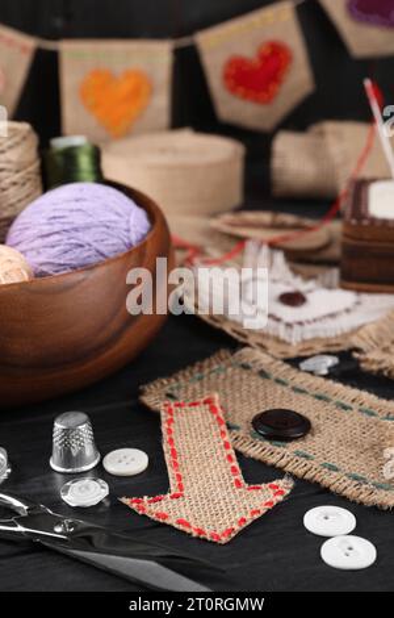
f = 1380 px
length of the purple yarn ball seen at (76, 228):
7.2 cm
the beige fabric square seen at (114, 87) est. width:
8.2 cm
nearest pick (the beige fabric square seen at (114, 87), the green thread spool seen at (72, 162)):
the green thread spool
